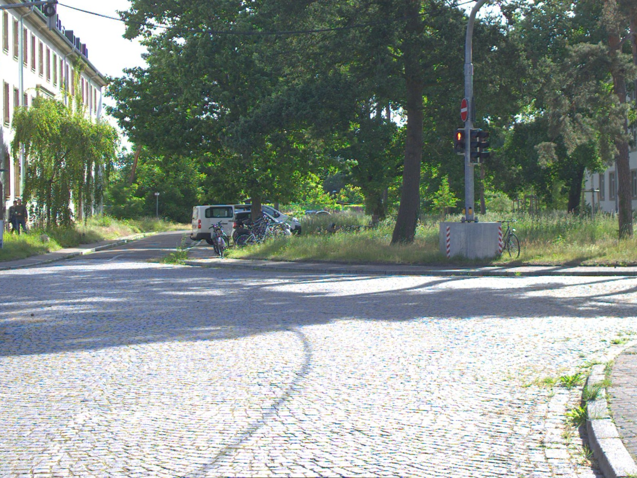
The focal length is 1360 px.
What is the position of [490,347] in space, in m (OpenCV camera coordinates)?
(1.91, 1.20, 15.20)

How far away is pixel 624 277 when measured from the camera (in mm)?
29191

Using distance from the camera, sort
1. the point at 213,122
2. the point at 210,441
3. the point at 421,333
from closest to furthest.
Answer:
the point at 210,441 < the point at 421,333 < the point at 213,122

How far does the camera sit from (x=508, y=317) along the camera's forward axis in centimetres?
1920

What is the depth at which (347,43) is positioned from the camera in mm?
38584

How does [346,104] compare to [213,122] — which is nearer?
[346,104]

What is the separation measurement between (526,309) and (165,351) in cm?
798

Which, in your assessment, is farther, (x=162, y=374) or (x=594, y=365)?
(x=594, y=365)

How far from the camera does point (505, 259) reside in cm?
3458

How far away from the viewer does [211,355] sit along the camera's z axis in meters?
14.0

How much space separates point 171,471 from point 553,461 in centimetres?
245

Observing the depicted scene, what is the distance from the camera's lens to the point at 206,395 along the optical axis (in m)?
11.1

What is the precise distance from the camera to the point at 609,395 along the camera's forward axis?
34.0 ft

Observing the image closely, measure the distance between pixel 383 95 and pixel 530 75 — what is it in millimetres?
6278

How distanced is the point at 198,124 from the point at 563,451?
46023mm

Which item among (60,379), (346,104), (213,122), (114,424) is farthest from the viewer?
(213,122)

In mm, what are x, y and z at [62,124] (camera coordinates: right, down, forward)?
(-12151, -5374, 64433)

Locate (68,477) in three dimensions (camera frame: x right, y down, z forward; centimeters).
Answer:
(-141, 134, 769)

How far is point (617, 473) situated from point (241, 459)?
7.34 ft

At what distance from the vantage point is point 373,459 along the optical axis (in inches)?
331

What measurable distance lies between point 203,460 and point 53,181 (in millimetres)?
57870

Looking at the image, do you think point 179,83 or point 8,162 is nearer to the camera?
point 179,83

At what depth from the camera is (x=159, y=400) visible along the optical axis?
10899 mm
